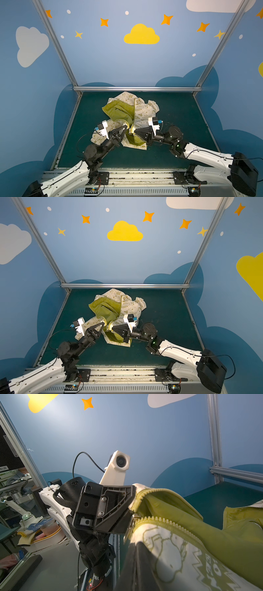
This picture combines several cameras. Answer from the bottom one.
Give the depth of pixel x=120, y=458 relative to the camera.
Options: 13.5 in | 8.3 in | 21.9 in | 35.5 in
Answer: 8.3 in
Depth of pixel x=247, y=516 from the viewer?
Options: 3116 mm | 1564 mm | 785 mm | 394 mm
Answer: 394 mm
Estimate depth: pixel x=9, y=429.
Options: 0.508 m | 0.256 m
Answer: 0.508 m
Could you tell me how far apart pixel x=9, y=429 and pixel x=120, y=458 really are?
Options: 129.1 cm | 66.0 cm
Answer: 66.0 cm
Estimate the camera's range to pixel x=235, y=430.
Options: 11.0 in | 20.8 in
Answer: 20.8 in
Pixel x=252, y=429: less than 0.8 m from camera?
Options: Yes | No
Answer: Yes
